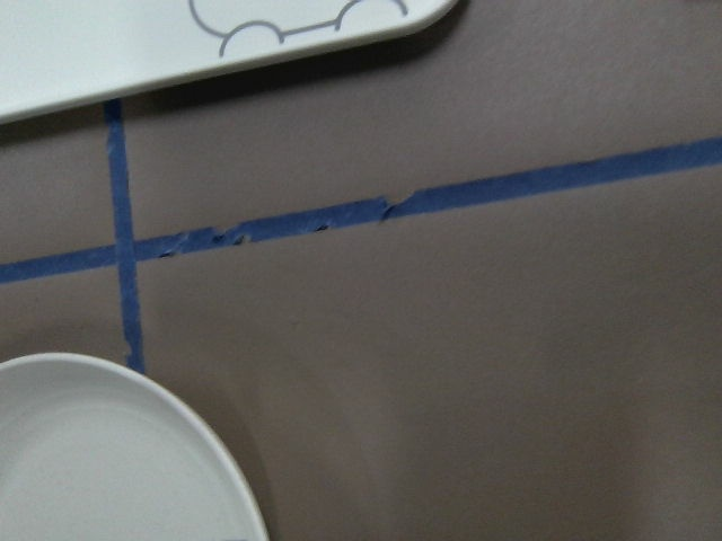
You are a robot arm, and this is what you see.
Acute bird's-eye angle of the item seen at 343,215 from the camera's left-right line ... 8°
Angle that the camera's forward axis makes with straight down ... 14°
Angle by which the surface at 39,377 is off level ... 40°
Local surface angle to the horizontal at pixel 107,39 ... 1°
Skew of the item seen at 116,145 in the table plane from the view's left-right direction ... 83°
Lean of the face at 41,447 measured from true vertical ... 83°
